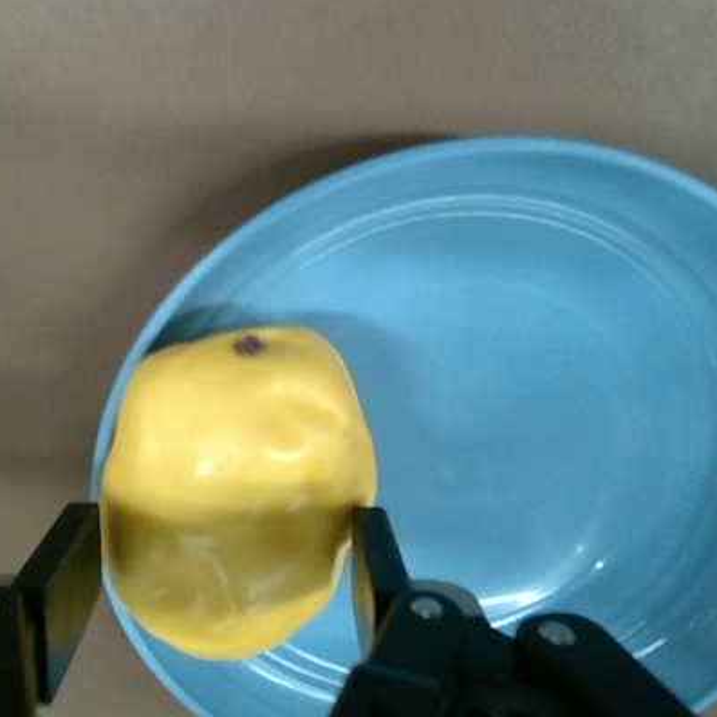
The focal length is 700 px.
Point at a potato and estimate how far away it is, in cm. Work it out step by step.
Location: (235, 492)
Edges: (238, 331), (238, 660)
Size in pixels = 660 − 331 = 329 px
Actual size ≈ 7.1 cm
Distance = focal length × actual size / size in pixels = 700 × 7.1 / 329 = 15.1 cm
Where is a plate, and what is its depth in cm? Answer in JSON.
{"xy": [560, 392], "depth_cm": 19.0}
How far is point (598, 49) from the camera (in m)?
0.165
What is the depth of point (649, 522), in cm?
20.0
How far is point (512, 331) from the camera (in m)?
0.185
